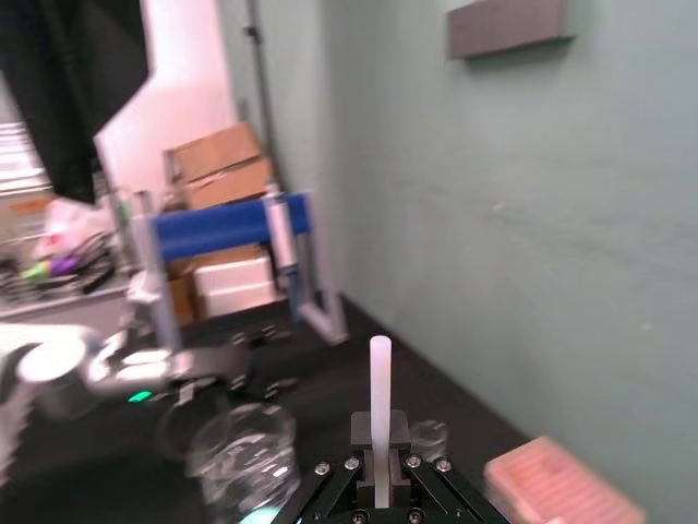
**Question:** Guess how far the point at <640, 48> is from the lens. Use mm.
**Answer:** 582

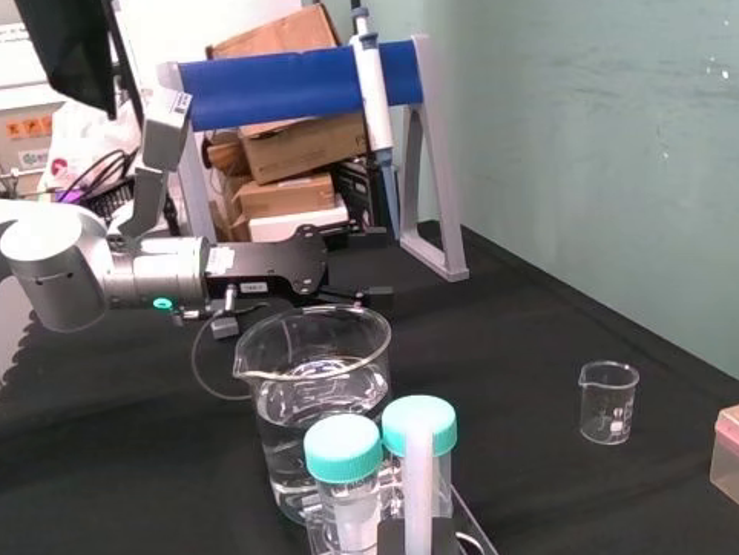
**Question:** Guess how far the rod at <422, 532> is from the lens. Use mm.
**Answer:** 148

